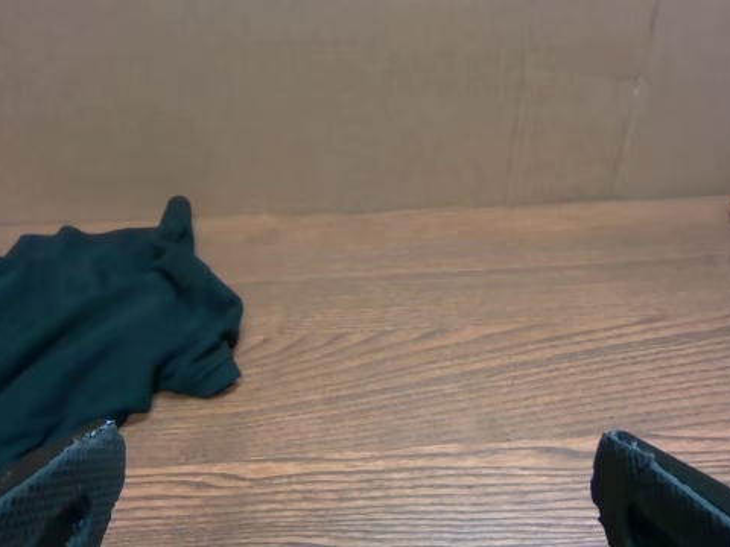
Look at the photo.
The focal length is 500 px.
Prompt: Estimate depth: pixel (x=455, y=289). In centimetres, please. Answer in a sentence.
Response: From where the picture was taken, pixel (x=455, y=289) is about 45.4 cm away.

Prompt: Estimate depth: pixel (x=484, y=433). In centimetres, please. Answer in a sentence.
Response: From where the picture was taken, pixel (x=484, y=433) is about 30.8 cm away.

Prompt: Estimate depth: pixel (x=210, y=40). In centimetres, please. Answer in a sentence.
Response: From where the picture was taken, pixel (x=210, y=40) is about 50.4 cm away.

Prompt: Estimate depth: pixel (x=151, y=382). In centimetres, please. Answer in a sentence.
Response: From where the picture was taken, pixel (x=151, y=382) is about 33.0 cm away.

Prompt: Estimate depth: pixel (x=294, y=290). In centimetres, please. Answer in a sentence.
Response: From where the picture was taken, pixel (x=294, y=290) is about 45.5 cm away.

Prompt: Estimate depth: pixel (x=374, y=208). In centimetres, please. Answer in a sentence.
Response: From where the picture was taken, pixel (x=374, y=208) is about 61.8 cm away.

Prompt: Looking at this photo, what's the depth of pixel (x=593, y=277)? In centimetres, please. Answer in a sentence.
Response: Pixel (x=593, y=277) appears at a camera distance of 46.9 cm.

